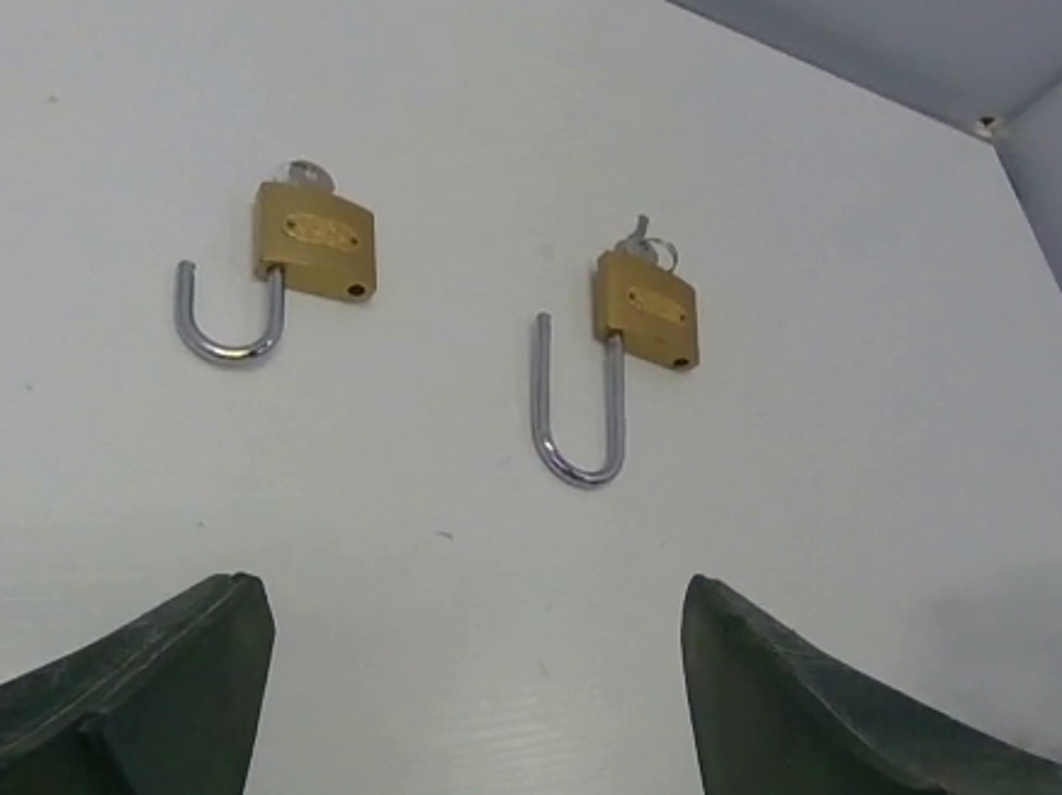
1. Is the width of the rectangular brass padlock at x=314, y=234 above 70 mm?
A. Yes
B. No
B
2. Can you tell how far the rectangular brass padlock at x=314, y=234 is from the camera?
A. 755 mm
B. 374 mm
B
